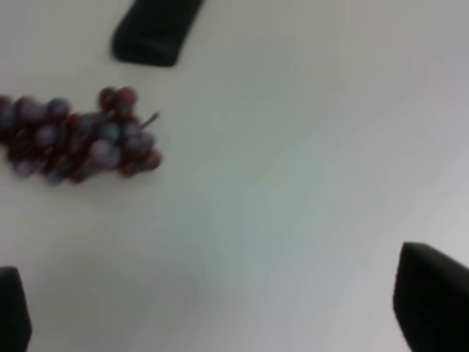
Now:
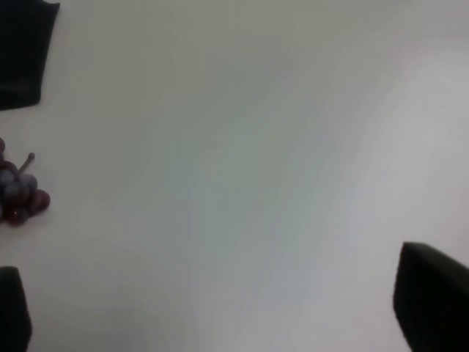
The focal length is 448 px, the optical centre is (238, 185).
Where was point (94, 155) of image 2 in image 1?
[211, 129]
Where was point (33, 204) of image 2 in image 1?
[147, 160]
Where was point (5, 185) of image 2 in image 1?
[128, 137]
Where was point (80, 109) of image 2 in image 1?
[210, 81]
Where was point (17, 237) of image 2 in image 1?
[125, 187]
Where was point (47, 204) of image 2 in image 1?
[159, 164]
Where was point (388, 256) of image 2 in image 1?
out of view
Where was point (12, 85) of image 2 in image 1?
[156, 43]
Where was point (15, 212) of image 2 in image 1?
[130, 164]
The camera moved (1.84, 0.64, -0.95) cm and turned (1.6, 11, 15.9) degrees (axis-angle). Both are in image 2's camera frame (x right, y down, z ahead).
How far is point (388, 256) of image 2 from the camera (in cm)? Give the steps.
In image 1: out of view, so can't triangulate
Depth by eye: about 38.7 cm
